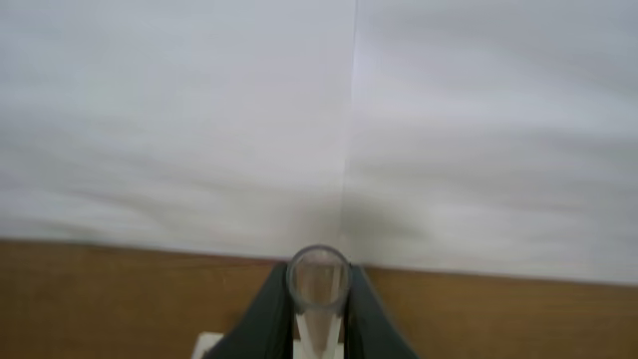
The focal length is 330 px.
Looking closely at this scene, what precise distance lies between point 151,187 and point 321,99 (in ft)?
0.788

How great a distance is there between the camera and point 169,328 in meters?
0.379

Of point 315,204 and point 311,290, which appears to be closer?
point 311,290

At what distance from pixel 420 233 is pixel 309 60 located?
0.799ft

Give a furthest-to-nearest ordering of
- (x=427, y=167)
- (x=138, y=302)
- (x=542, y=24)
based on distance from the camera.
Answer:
(x=138, y=302) → (x=427, y=167) → (x=542, y=24)

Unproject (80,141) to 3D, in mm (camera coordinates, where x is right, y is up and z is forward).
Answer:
(-257, 45, 351)

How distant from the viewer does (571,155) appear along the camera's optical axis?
0.984ft

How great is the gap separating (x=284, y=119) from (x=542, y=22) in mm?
212

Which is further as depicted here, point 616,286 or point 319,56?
point 616,286

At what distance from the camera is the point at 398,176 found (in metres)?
0.338

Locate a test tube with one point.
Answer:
(318, 279)

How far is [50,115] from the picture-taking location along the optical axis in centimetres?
33.1

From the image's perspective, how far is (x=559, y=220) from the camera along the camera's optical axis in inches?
14.09

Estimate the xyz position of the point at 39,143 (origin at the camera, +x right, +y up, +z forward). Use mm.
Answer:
(-310, 44, 361)

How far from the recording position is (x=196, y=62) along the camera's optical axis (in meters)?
0.275

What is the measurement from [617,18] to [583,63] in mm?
31

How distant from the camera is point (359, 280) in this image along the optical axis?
84 mm

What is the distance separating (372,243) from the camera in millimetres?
412
